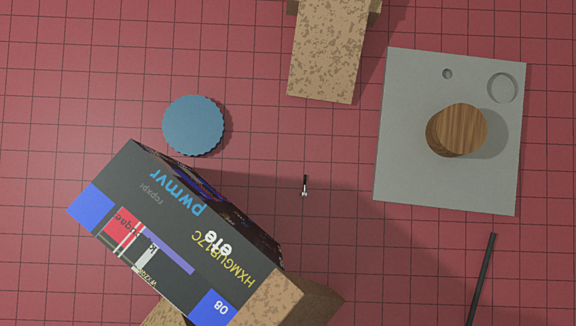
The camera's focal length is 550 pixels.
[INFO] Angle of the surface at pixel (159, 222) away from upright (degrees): 90
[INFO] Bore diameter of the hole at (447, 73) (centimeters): 0.9
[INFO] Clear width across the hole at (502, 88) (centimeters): 2.7
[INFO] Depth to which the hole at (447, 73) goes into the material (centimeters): 0.6
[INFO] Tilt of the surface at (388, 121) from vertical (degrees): 90
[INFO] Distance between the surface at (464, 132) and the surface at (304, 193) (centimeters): 13.7
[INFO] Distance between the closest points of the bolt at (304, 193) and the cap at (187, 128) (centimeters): 7.5
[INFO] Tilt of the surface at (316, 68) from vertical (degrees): 62
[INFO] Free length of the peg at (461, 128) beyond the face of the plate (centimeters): 3.1
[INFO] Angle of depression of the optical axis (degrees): 85
